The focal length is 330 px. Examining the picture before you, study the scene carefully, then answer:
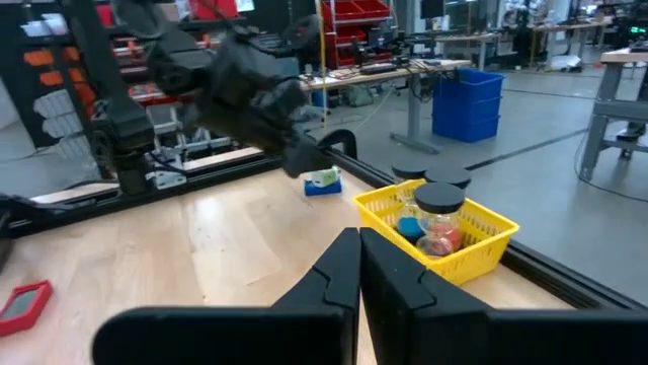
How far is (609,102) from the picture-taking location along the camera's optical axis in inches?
75.20

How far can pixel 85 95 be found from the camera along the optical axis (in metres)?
2.063

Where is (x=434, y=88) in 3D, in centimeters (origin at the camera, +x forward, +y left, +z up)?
(298.0, -99.6, 85.4)

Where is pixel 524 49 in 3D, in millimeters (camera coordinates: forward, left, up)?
(5312, -3264, 2179)

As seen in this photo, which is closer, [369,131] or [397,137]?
[397,137]

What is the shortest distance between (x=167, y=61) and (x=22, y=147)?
4.206 m

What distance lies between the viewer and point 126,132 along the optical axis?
0.511m

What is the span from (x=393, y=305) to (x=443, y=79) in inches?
123.17

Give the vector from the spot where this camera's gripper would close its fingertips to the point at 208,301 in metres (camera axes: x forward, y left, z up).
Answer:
(0.240, 0.136, -0.109)

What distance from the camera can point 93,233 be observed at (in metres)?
0.503

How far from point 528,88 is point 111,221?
5.367 metres

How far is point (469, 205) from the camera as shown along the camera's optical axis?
374 millimetres

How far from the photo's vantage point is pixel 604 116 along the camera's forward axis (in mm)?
1950

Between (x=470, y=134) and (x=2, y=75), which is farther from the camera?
(x=2, y=75)

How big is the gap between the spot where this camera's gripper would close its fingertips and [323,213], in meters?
0.388

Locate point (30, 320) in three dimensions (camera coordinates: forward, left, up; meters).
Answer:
(0.335, 0.304, -0.143)

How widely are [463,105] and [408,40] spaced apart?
792 mm

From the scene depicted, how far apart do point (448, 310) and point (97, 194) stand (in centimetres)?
68.6

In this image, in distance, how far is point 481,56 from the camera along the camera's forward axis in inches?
198.82

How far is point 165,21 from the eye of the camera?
1.397 feet

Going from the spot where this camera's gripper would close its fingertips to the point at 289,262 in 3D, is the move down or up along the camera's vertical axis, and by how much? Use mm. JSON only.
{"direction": "down", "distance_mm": 78}

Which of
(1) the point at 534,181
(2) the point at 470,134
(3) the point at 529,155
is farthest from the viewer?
(2) the point at 470,134

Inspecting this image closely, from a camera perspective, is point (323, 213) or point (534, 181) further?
point (534, 181)

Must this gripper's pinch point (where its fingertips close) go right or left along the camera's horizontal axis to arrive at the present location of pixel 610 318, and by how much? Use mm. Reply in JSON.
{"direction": "right", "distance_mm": 19}

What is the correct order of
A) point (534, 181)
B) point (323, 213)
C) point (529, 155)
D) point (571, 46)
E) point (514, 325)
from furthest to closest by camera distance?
point (571, 46) → point (529, 155) → point (534, 181) → point (323, 213) → point (514, 325)

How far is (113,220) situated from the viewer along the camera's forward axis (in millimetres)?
539

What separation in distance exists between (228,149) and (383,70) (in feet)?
4.265
